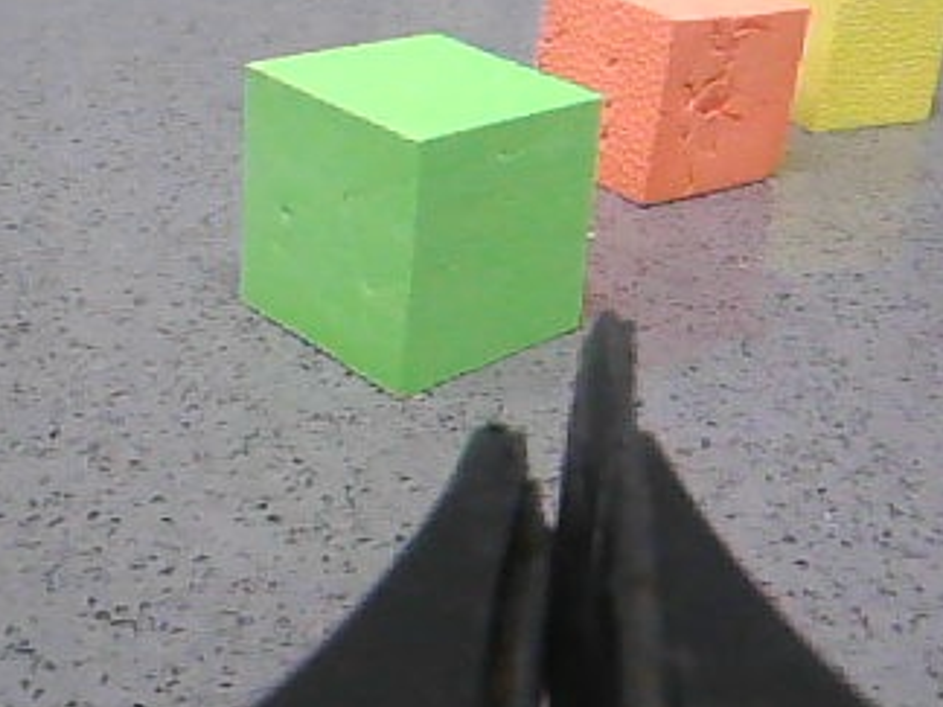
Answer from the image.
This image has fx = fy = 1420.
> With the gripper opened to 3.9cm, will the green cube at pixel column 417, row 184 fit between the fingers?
No
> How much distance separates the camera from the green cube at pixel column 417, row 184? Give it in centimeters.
Approx. 29.9cm
